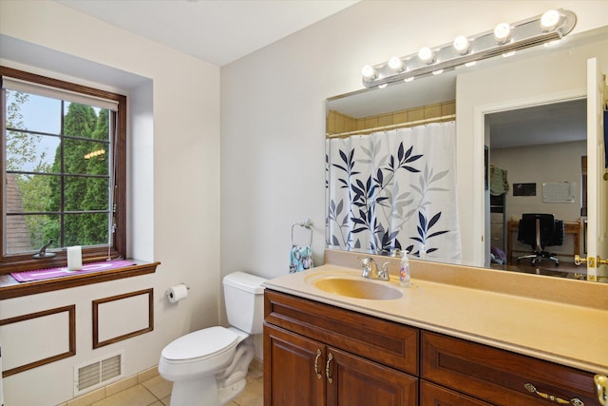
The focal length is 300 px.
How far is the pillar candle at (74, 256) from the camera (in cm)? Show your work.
Edges: (74, 245), (75, 270)
True size ≈ 16.3 cm
Apparent size = √((75 - 74)² + (270 - 245)²) = 25 px
Distance from the camera = focal length · true size / apparent size = 300 · 16.3 / 25 = 195.6 cm
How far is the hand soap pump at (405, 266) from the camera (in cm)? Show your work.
Edges: (404, 250), (404, 286)
True size ≈ 17.6 cm
Apparent size = 286 - 250 = 36 px
Distance from the camera = focal length · true size / apparent size = 300 · 17.6 / 36 = 146.7 cm
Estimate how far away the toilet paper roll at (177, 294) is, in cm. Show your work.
Edges: (167, 299), (188, 287)
True size ≈ 17.9 cm
Apparent size = √((188 - 167)² + (299 - 287)²) = 24 px
Distance from the camera = focal length · true size / apparent size = 300 · 17.9 / 24 = 223.8 cm
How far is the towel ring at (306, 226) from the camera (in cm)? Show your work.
Edges: (309, 219), (309, 247)
True size ≈ 18.7 cm
Apparent size = 247 - 219 = 28 px
Distance from the camera = focal length · true size / apparent size = 300 · 18.7 / 28 = 200.4 cm
